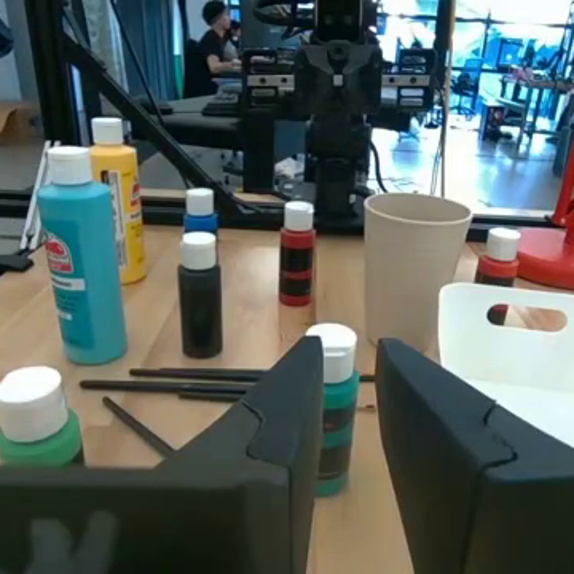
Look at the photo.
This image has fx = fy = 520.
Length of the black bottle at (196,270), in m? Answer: around 0.102 m
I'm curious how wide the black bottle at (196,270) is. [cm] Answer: around 3.2 cm
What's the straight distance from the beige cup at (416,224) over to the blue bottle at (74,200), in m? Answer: around 0.248 m
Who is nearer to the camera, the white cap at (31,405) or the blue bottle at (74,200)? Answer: the white cap
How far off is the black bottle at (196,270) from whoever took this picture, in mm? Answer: around 390 mm
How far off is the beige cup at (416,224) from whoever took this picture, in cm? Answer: around 40.1 cm
